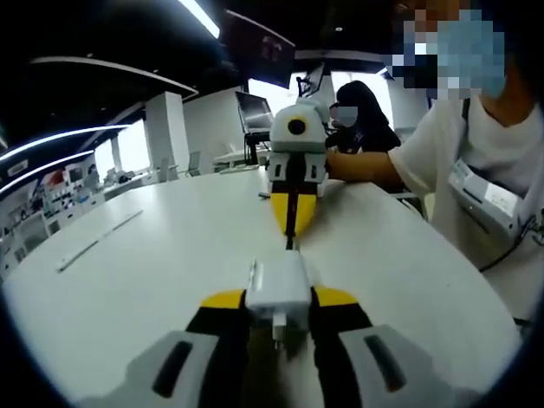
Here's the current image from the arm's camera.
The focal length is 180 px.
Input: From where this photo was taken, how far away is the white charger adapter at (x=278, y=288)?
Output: Roughly 9.3 cm.
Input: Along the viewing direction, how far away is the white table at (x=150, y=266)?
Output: Looks like 17.5 cm.
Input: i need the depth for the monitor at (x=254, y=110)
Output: Around 88.2 cm.
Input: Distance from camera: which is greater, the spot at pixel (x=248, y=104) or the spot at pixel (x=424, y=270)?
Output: The farther one is the spot at pixel (x=248, y=104).
